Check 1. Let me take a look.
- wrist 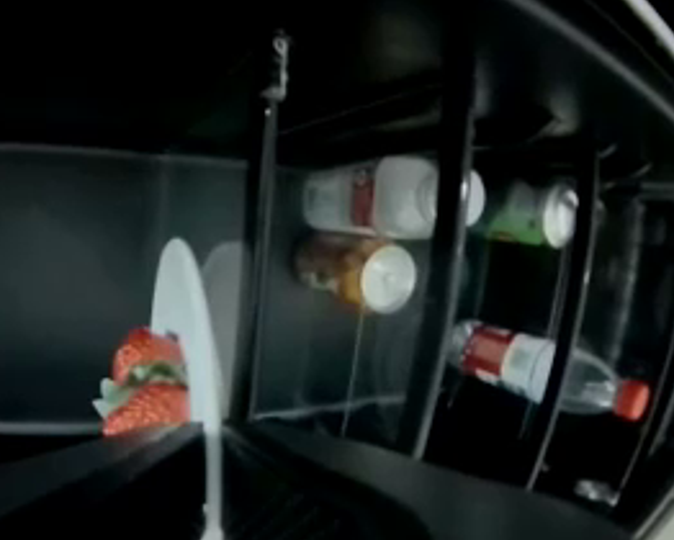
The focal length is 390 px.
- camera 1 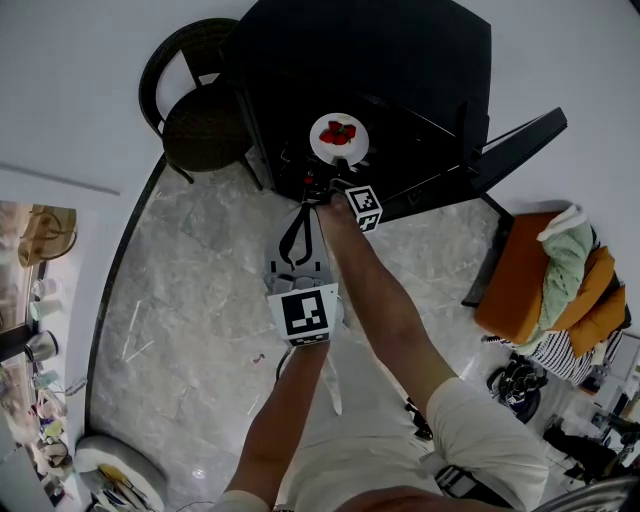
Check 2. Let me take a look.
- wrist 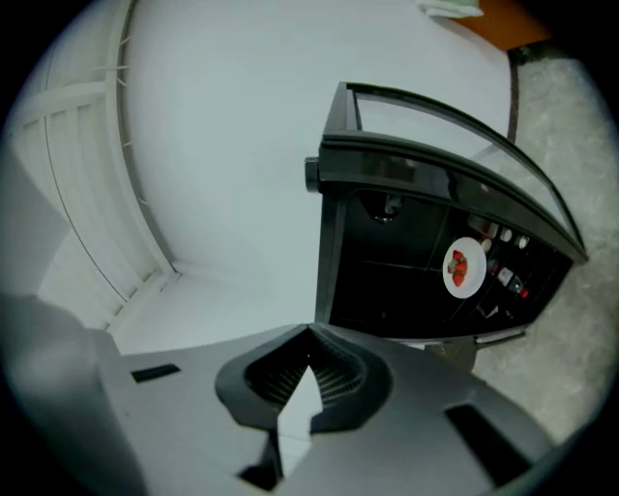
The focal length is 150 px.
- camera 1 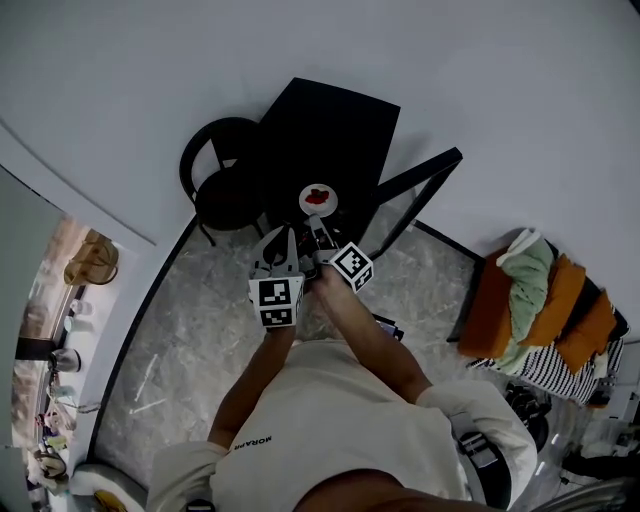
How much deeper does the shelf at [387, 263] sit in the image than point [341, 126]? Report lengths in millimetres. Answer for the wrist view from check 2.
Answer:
405 mm
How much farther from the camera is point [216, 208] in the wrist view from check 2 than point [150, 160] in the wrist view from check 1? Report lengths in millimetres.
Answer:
543 mm
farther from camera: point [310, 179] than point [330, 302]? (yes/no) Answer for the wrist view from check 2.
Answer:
no
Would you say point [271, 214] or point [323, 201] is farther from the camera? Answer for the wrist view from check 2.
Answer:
point [271, 214]
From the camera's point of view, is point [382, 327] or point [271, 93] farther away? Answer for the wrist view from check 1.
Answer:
point [382, 327]
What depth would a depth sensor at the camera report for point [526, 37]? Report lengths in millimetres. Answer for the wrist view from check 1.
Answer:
92 mm
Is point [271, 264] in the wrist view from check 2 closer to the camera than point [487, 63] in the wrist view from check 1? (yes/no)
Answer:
no
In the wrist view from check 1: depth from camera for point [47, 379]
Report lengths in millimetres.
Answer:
278 mm
